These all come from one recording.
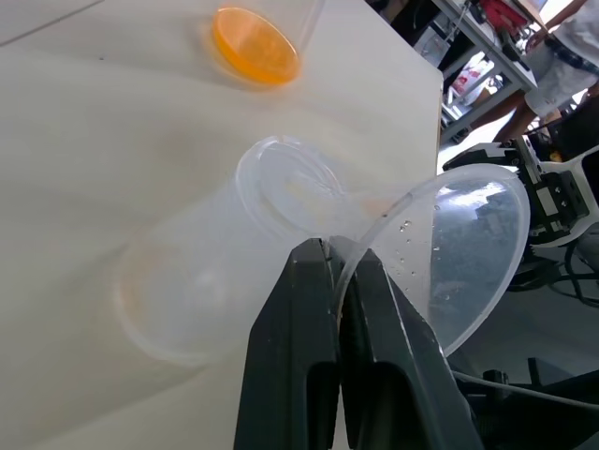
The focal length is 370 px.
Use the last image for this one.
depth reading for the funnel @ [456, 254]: 12.8 centimeters
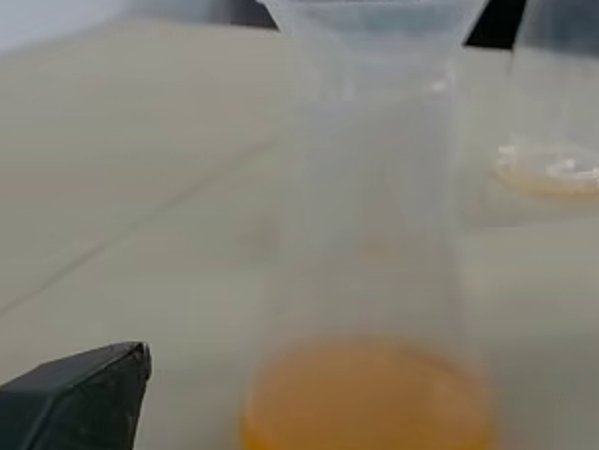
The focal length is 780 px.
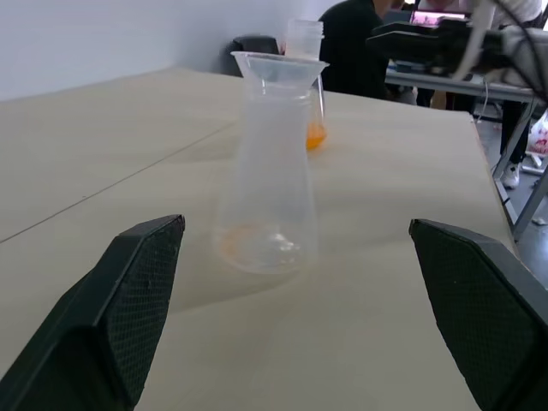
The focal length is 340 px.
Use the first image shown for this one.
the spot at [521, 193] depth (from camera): 12.0 centimeters
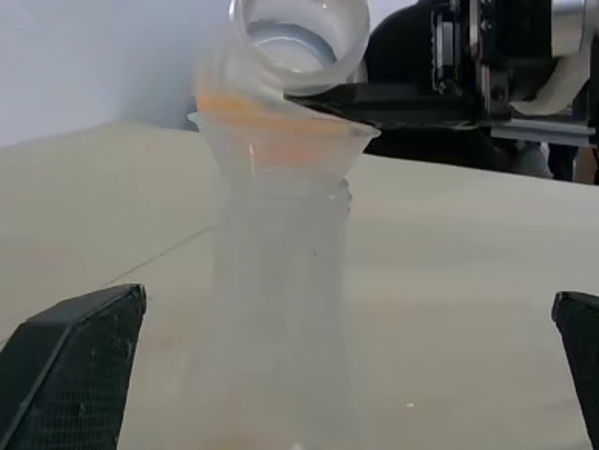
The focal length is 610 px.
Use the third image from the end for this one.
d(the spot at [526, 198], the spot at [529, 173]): 1.7 centimeters
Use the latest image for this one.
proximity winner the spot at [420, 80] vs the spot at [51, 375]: the spot at [51, 375]
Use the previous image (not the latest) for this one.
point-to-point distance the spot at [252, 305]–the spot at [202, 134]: 31.2 centimeters
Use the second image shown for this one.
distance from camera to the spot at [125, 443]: 9.2 centimeters
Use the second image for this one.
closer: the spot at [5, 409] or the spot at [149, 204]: the spot at [5, 409]
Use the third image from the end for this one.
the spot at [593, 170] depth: 43.7 centimeters
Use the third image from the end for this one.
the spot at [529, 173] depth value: 44.7 centimeters
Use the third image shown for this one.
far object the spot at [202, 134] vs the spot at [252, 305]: the spot at [202, 134]
